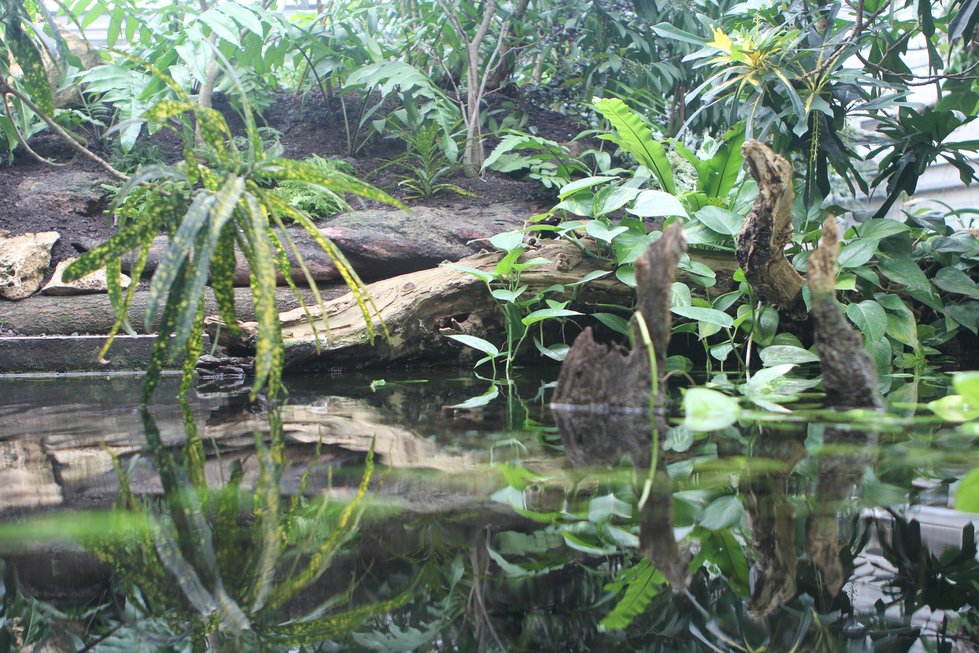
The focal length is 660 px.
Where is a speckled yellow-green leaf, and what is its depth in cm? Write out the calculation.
Pixel: (263, 297)
Endpoints: (252, 195), (271, 395)
Size in pixels = sqrt((271 - 252)^2 + (395 - 195)^2) = 201 px
Real size: about 25.1 cm
Distance = focal length * real size / size in pixels = 660 * 25.1 / 201 = 82.4 cm
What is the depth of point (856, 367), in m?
0.921
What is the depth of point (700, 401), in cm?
82.2
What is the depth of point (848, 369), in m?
0.927
